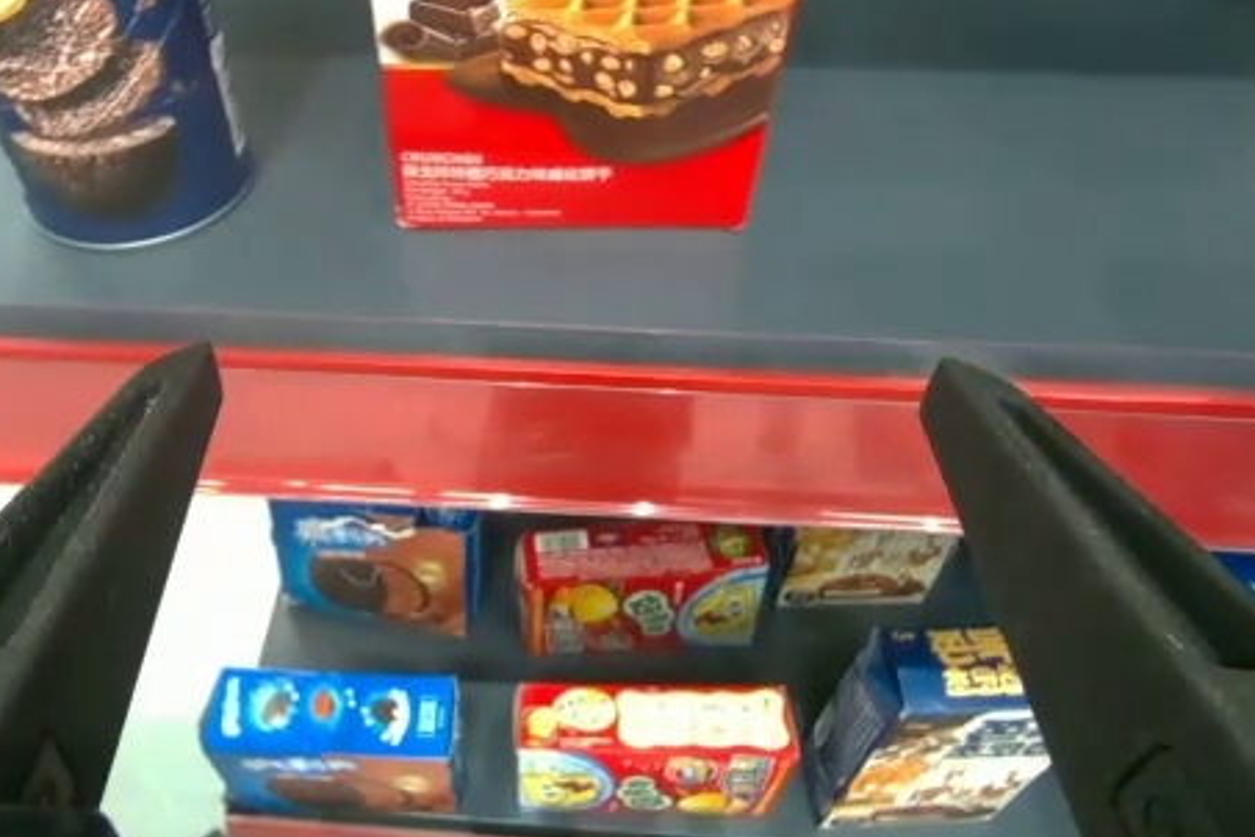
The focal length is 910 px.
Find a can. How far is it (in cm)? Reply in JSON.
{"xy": [70, 4], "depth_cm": 20.3}
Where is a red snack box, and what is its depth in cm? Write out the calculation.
Position in the image: (624, 746)
Edge pixels: (518, 747), (795, 751)
Size in the image = sqrt((795 - 518)^2 + (751 - 747)^2) = 277 px
Real size: about 14.6 cm
Depth = focal length * real size / size in the image = 910 * 14.6 / 277 = 48.0 cm
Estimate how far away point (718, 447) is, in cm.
22.7
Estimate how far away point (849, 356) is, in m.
0.222
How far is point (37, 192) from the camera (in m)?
0.240
